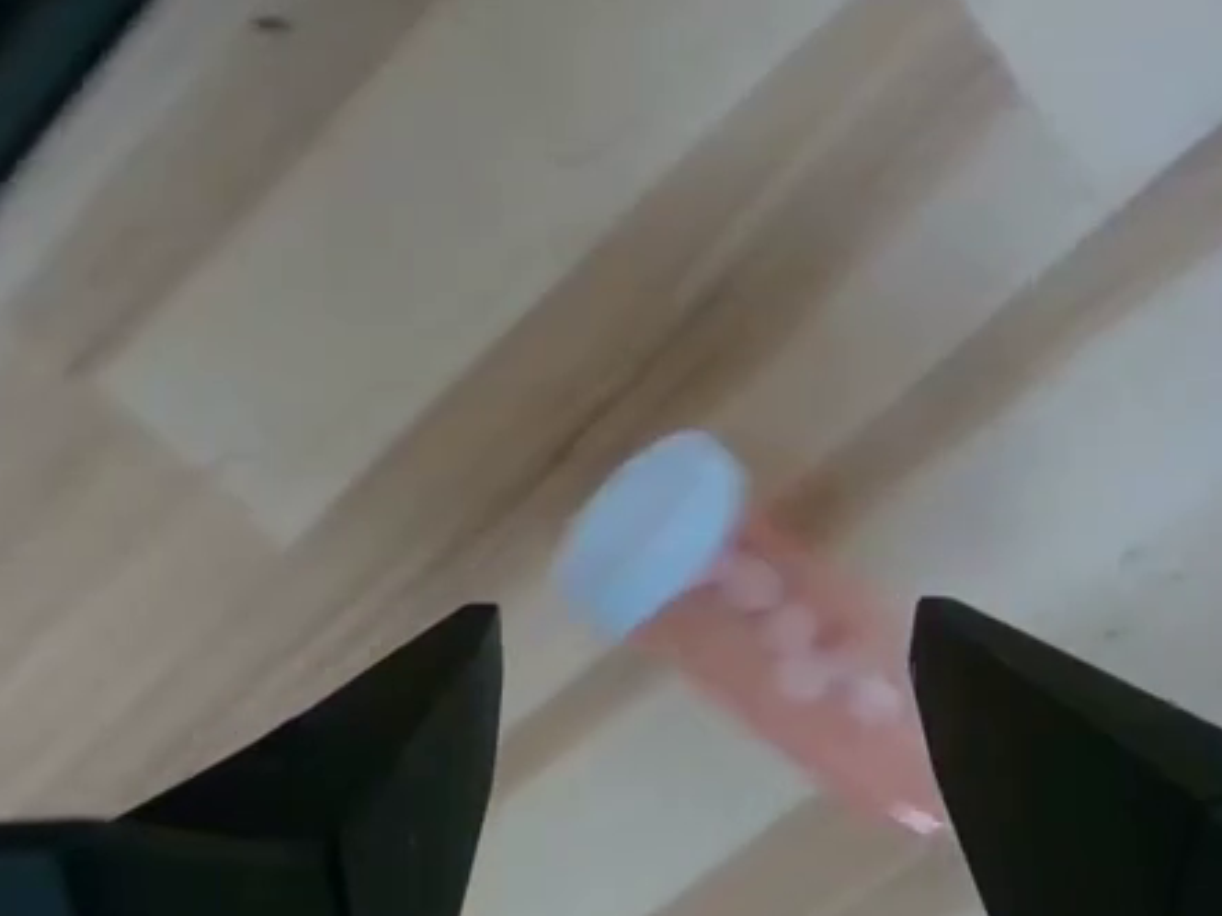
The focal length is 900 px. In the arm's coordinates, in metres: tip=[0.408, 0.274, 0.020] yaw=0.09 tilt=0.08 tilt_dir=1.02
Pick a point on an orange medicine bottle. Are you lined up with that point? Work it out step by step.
Orange medicine bottle: at (770, 633)
Where the gripper would land: (678, 590)
Error right in the image ≈ 0.015 m
Error up in the image ≈ -0.011 m
Image right, in the arm's axes = (cos(yaw), sin(yaw)) = (cos(0.09), sin(0.09)) = (0.996, 0.090)
Image up, in the arm's axes = (-sin(yaw), cos(yaw)) = (-0.090, 0.996)
Move = error right * image right + error up * image up = 0.015 * (0.996, 0.090) + (-0.011) * (-0.090, 0.996) = (0.016, -0.010) m
Goal = tip + move = (0.408, 0.274) + (0.016, -0.010) = (0.424, 0.264) m
Distance to move = sqrt(0.016^2 + (-0.010)^2) = 0.019 m
Lined up (within 0.02 m)? 0.019 < 0.02, so yes
